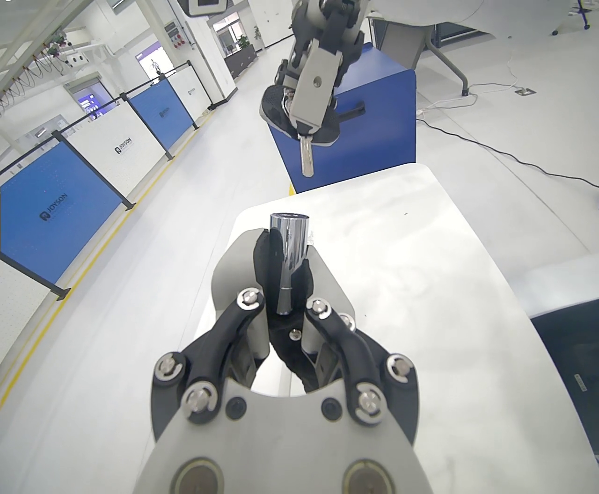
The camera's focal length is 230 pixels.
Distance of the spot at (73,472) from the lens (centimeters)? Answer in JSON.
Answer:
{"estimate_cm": 95.5}
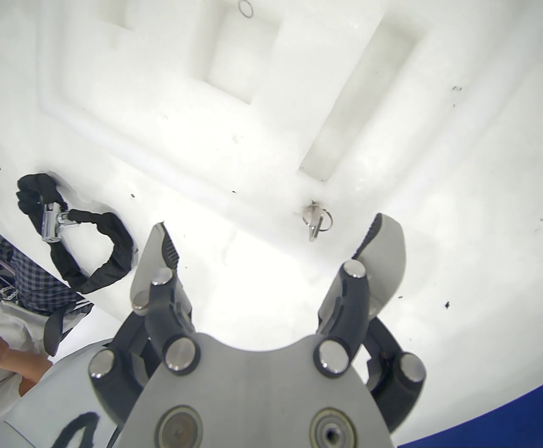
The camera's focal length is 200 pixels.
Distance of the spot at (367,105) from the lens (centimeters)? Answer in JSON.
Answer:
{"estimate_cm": 11.5}
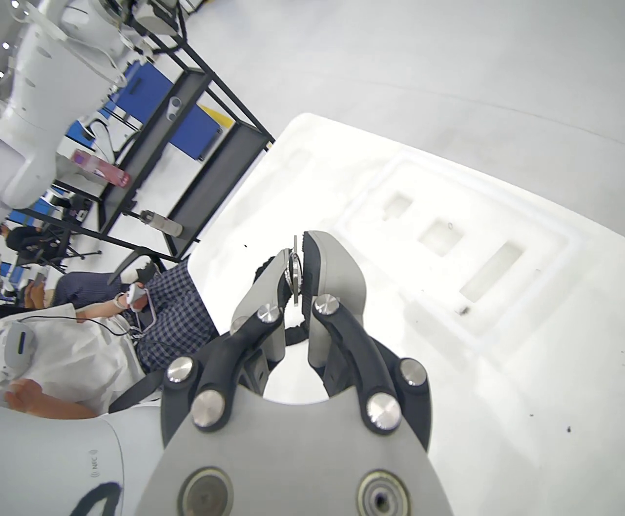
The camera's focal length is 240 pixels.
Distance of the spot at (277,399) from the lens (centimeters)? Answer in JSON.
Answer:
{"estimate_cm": 44.1}
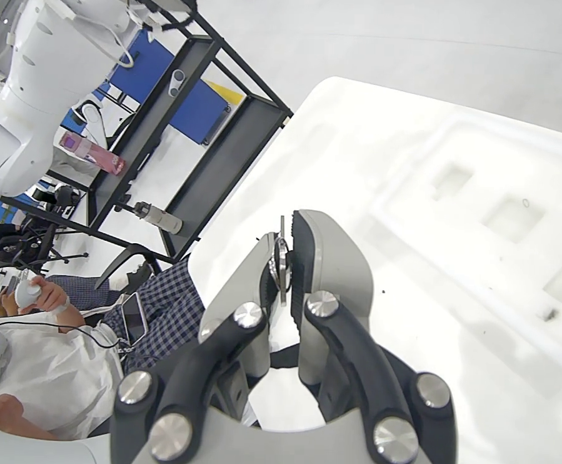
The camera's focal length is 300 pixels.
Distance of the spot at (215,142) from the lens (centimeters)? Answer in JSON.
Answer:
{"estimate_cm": 141.5}
